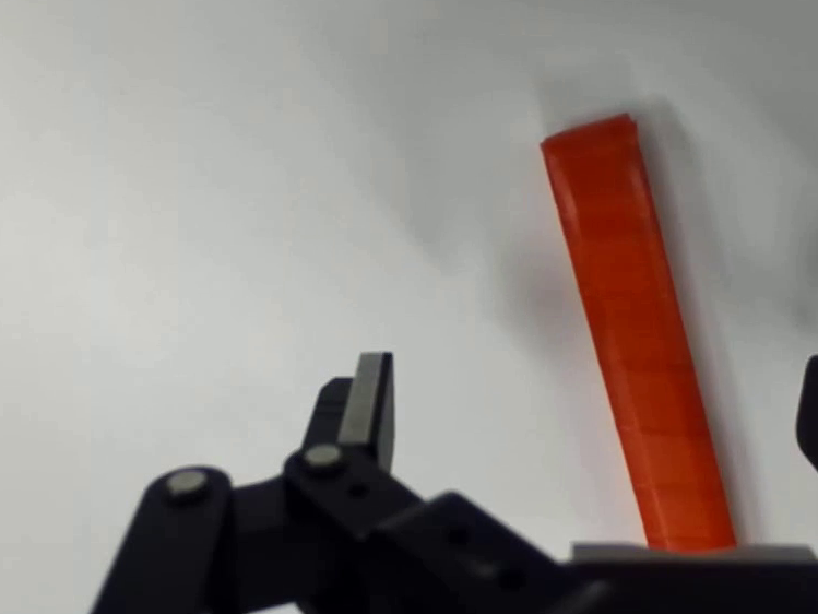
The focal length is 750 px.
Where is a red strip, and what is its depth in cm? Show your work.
Position in the image: (642, 333)
Edge pixels: (596, 350), (685, 328)
Size in pixels = sqrt((685 - 596)**2 + (350 - 328)**2) = 92 px
Physical size ~ 2.1 cm
Distance from the camera = focal length * physical size / size in pixels = 750 * 2.1 / 92 = 17.1 cm
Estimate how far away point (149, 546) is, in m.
0.09
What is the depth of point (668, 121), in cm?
17.2
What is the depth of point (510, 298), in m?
0.19
